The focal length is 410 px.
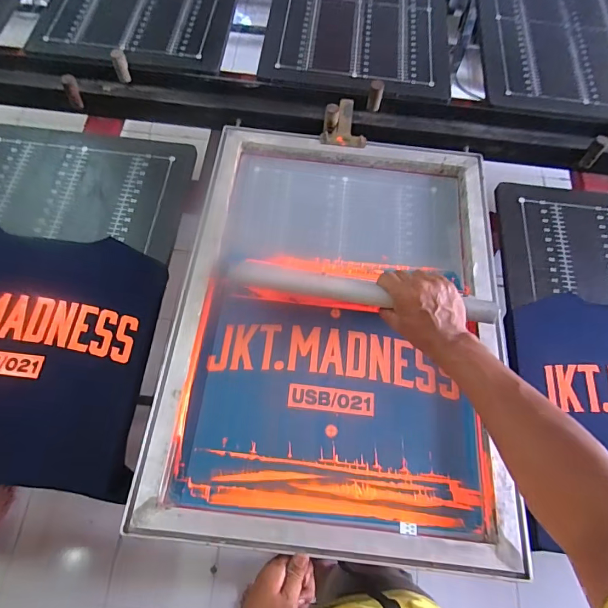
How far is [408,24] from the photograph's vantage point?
0.932m

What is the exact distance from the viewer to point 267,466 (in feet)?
1.666

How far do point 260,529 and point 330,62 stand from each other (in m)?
0.867

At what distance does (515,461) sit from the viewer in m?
0.397

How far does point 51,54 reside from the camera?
2.752ft

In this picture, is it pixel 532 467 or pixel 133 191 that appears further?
pixel 133 191

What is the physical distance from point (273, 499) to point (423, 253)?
44.7 cm

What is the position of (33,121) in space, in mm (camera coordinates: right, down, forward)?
(-1235, -826, 1874)

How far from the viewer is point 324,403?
0.551m

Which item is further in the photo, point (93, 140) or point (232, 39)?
point (232, 39)

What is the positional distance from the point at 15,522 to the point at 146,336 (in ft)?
3.276

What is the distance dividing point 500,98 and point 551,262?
37.6 cm

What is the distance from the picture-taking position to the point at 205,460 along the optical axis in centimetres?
50.3

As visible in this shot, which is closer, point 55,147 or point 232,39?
point 55,147

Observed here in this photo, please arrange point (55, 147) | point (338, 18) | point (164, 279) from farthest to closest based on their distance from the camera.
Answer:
point (338, 18)
point (55, 147)
point (164, 279)

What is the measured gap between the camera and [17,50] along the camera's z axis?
86.0cm

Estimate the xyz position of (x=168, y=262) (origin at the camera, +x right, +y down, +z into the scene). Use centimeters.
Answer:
(-22.1, -6.5, 65.6)

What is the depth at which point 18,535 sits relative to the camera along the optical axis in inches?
44.18

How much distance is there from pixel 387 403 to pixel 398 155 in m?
0.444

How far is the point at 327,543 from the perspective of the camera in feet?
1.491

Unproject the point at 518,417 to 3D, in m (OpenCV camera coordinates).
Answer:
(0.210, 0.113, 0.401)

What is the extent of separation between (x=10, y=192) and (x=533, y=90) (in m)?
1.000

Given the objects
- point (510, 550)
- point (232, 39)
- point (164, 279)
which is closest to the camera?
point (510, 550)
